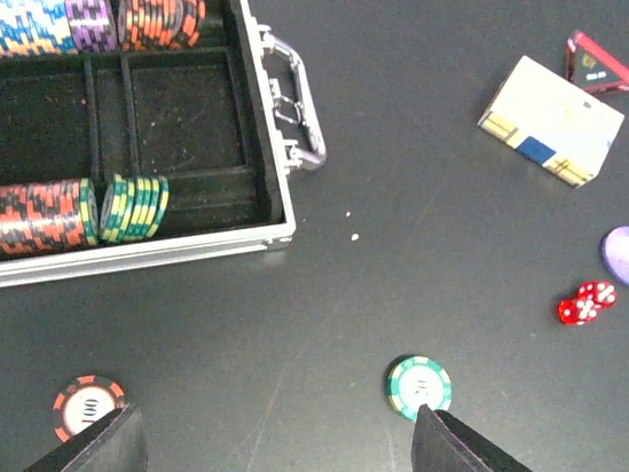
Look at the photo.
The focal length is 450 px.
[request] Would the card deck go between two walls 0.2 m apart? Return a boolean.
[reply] true
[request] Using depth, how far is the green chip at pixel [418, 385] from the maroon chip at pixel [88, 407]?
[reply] about 0.194 m
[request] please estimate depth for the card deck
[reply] about 0.332 m
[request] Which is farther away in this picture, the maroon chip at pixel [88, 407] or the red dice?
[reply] the red dice
